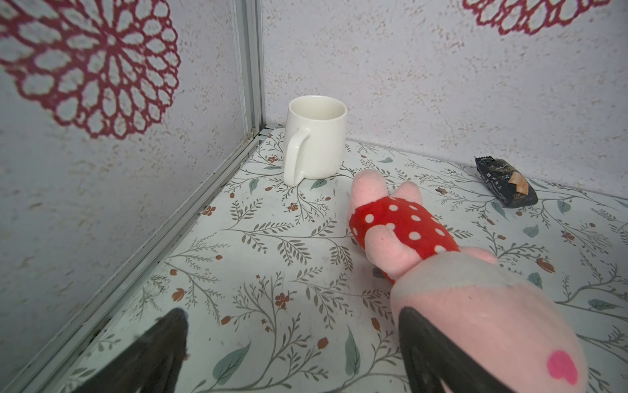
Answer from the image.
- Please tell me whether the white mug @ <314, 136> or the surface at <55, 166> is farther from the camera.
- the white mug @ <314, 136>
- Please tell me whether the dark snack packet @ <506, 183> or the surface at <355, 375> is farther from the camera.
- the dark snack packet @ <506, 183>
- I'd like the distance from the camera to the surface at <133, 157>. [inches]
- 9.9 in
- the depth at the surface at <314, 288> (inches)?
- 8.3 in
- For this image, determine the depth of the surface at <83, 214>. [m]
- 0.216 m
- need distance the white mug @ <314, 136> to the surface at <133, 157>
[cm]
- 21.2 cm
